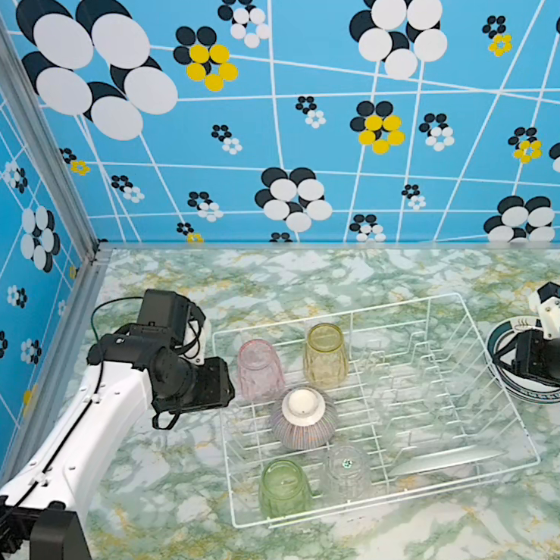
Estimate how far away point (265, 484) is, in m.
0.782
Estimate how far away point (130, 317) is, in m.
1.112
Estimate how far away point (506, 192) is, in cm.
115.6
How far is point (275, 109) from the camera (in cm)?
102.2
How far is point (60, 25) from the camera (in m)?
0.895
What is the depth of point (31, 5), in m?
0.874
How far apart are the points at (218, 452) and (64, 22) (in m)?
0.741
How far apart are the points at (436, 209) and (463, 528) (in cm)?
64.6
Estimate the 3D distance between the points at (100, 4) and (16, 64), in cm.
18.8
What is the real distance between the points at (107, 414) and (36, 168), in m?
0.724
